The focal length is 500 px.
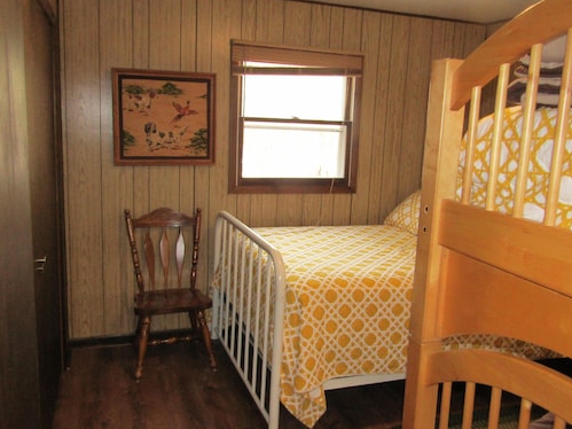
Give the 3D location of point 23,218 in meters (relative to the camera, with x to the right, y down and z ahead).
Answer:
(-0.63, 0.01, 1.20)

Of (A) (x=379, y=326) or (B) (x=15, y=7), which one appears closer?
(B) (x=15, y=7)

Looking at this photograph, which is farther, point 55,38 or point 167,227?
point 167,227

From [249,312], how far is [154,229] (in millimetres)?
1067

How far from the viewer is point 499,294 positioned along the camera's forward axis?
3.37 feet

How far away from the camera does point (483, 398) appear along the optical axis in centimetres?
284

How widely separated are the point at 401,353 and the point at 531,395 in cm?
155

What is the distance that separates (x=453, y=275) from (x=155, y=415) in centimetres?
194

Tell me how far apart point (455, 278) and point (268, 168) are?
253 centimetres

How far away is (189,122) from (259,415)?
186 centimetres

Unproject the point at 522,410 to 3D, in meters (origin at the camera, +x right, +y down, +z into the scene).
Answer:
(0.48, 0.40, 1.01)

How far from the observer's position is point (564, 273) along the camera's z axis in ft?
2.77

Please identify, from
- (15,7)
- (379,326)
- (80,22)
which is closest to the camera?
(15,7)

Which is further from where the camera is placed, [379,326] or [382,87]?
[382,87]

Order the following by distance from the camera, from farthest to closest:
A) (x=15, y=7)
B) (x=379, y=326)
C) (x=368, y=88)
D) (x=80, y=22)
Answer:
(x=368, y=88)
(x=80, y=22)
(x=379, y=326)
(x=15, y=7)

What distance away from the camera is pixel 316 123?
3636 millimetres

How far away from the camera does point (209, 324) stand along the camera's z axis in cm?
346

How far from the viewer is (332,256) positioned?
2.79 m

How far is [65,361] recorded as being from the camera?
2984 mm

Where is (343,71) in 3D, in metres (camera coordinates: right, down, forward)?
(0.42, -1.04, 3.59)

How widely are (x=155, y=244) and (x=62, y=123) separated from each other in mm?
946

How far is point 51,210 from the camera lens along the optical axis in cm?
245

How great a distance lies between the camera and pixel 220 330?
3381mm
